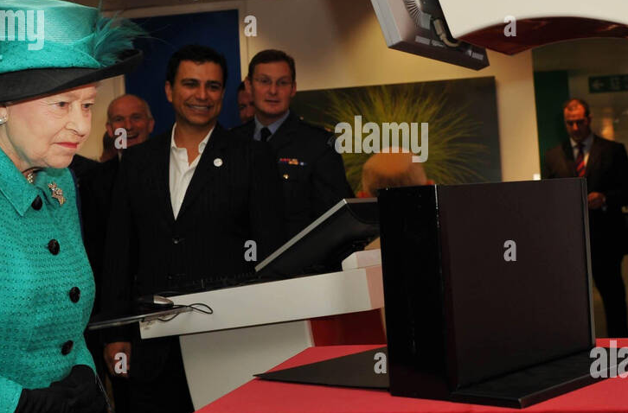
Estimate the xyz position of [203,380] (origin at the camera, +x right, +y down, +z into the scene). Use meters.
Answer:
(-0.27, 0.43, 2.19)

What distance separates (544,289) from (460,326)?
0.76ft

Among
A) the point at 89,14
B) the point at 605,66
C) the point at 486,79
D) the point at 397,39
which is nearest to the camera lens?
the point at 397,39

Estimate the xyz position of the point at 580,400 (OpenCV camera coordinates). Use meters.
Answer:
(0.35, 0.25, 1.13)

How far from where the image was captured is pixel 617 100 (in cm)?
1146

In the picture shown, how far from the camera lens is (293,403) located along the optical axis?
1249mm

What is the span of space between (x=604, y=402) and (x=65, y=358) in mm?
876

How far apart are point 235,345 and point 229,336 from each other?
26mm

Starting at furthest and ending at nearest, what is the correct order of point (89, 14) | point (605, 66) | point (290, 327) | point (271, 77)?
point (605, 66) > point (271, 77) > point (290, 327) > point (89, 14)

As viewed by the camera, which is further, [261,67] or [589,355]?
[261,67]

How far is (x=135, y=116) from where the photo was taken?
4894 mm

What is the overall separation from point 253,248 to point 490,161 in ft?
11.8

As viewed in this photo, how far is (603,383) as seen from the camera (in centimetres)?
122

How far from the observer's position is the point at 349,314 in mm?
2567

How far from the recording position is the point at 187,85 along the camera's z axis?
9.43 ft

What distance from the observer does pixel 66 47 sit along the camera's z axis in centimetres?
143

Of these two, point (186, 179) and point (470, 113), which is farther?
point (470, 113)

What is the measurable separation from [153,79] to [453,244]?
556cm

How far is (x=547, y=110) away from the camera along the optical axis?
725 centimetres

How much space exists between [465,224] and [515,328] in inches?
7.3

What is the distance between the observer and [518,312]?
1274 mm

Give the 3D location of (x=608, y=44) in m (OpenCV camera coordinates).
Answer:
(3.02, -1.66, 8.75)

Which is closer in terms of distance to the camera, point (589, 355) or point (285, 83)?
point (589, 355)
